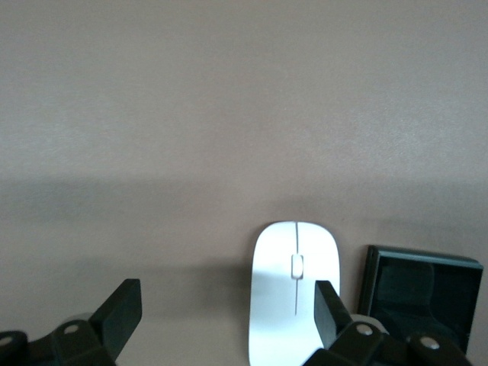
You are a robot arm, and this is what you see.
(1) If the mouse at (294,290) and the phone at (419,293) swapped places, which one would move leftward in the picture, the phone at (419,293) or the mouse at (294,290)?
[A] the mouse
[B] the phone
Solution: B
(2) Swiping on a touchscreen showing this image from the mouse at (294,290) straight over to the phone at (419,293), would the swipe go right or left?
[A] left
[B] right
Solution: B
